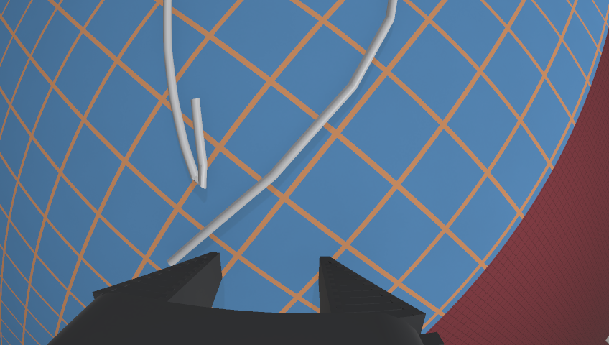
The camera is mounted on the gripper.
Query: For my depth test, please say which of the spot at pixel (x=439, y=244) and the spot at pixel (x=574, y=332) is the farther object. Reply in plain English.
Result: The spot at pixel (x=574, y=332).
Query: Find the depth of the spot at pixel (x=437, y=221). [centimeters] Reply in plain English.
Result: It's roughly 11.9 cm from the lens.
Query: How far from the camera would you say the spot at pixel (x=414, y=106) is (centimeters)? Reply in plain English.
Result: It's 11.2 cm away.
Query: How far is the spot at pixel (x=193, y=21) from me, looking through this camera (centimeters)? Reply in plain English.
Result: Around 10.5 cm.
